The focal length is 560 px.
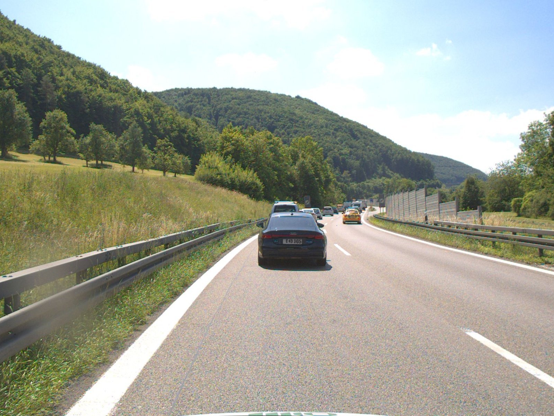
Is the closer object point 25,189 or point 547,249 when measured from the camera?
point 547,249

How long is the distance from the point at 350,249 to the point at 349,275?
28.4 ft

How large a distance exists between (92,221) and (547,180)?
65419 mm

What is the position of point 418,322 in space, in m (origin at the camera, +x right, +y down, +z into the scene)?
(1.98, 1.52, 7.85)

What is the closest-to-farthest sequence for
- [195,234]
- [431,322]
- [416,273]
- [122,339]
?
[122,339], [431,322], [416,273], [195,234]

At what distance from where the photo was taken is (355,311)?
8.49 metres

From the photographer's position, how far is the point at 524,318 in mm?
8256

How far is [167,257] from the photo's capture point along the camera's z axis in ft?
36.9

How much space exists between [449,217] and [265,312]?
24.2 metres

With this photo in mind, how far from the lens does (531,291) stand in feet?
36.2

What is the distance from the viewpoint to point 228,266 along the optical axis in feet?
49.1

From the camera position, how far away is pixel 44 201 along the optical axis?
19.4 metres

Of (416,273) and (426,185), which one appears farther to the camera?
(426,185)

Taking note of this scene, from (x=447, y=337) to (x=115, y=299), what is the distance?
418 cm

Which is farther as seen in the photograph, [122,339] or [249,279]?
[249,279]

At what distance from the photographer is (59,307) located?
5201 millimetres

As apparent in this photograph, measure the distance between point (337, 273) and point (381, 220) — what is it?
40981mm

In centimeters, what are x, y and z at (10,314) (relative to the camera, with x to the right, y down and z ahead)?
(-215, 82, 447)

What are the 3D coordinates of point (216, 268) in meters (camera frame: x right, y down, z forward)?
(-1.56, 1.49, 14.47)

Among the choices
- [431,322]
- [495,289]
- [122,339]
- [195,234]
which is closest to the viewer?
[122,339]

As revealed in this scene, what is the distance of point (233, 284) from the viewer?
11.7m

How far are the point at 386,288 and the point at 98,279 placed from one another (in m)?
5.81

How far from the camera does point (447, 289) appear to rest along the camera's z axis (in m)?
11.2
